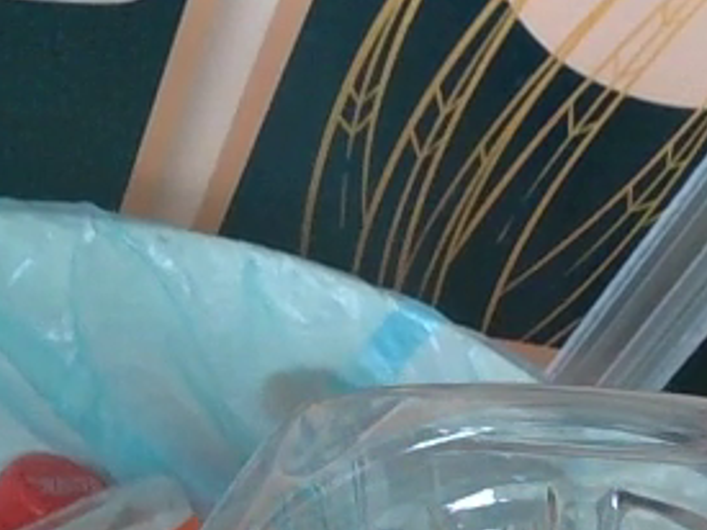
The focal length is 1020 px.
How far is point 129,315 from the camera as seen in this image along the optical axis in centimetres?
22.9

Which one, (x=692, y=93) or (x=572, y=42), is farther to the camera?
(x=692, y=93)

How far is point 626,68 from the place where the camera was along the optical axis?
17.14 inches

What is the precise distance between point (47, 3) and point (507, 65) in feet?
0.579

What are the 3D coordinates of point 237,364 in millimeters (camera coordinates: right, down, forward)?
(-26, 23, 244)

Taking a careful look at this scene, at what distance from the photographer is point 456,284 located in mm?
514

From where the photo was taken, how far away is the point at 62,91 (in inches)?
15.88

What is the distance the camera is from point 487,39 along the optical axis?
1.364ft

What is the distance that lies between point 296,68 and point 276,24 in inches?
0.83

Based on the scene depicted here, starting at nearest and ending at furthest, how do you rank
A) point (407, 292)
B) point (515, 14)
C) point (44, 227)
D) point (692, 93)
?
point (44, 227) → point (515, 14) → point (692, 93) → point (407, 292)

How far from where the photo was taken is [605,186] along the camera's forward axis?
0.483m

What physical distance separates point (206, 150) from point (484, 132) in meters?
0.118

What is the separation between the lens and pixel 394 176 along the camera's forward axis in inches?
18.01

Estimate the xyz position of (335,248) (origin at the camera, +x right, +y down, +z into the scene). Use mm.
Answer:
(-7, -7, 484)

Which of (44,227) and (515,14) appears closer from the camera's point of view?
(44,227)

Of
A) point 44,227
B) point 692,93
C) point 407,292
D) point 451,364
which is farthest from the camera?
point 407,292

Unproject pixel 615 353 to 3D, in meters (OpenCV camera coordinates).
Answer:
(0.143, 0.048, 0.540)

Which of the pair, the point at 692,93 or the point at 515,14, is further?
the point at 692,93

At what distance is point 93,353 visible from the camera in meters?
0.230

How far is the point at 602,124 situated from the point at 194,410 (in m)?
0.276

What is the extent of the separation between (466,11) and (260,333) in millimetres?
211

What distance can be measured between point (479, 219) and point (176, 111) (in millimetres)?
150

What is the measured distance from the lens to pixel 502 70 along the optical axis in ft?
1.401
